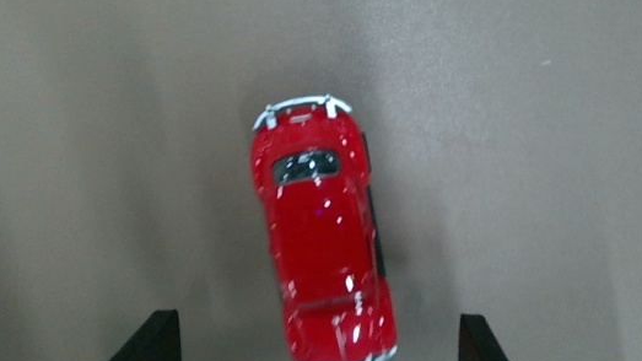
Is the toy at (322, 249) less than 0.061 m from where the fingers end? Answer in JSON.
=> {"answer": true}
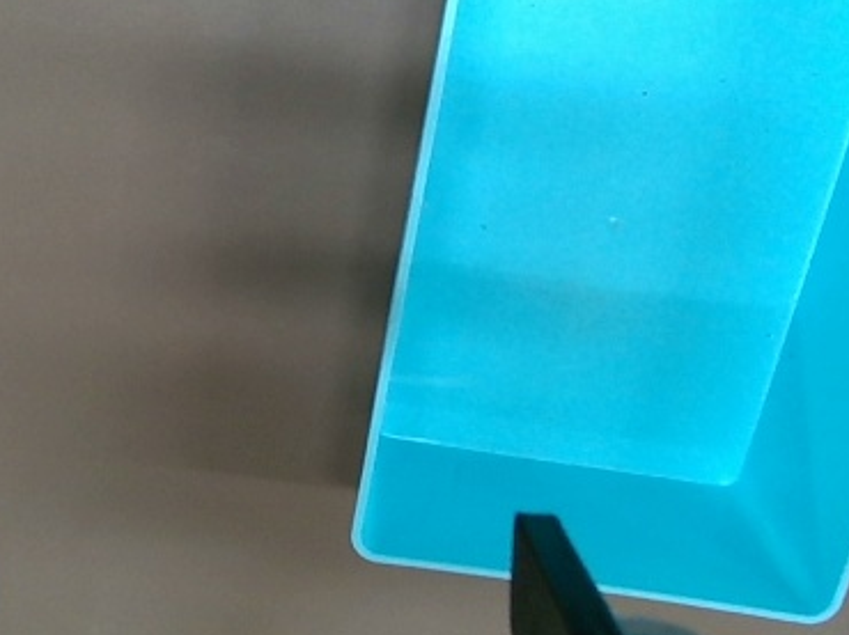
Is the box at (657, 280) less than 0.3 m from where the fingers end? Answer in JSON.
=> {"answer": false}
